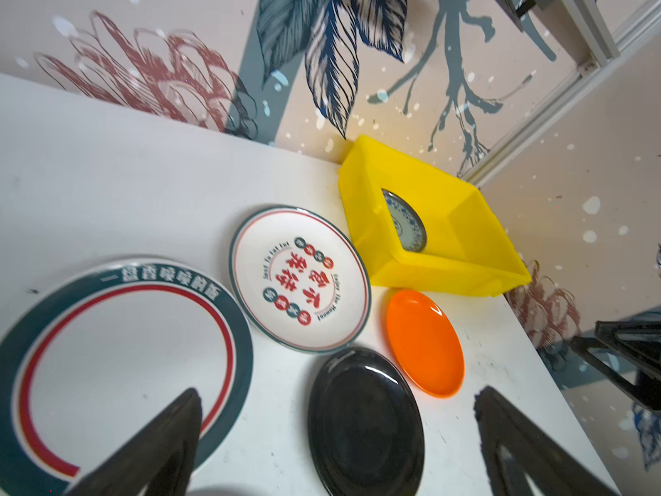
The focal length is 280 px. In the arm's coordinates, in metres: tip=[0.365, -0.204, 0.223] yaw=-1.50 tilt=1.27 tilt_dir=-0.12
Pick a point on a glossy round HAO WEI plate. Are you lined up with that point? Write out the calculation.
Glossy round HAO WEI plate: pixel (365, 424)
Where the gripper would land if lowered vertically: (199, 474)
Offset right in the image ≈ 0.163 m
Offset up in the image ≈ 0.049 m
Image right, in the arm's axes = (cos(yaw), sin(yaw)) = (cos(-1.50), sin(-1.50)) = (0.071, -0.997)
Image up, in the arm's axes = (-sin(yaw), cos(yaw)) = (0.997, 0.071)
Move = offset right × image right + offset up × image up = 0.163 × (0.071, -0.997) + 0.049 × (0.997, 0.071) = (0.060, -0.159) m
Goal = tip + move = (0.365, -0.204) + (0.060, -0.159) = (0.425, -0.363) m
Length of the move = √(0.060² + (-0.159)²) = 0.170 m
Lined up (within 0.02 m)? 0.170 ≥ 0.02, so no
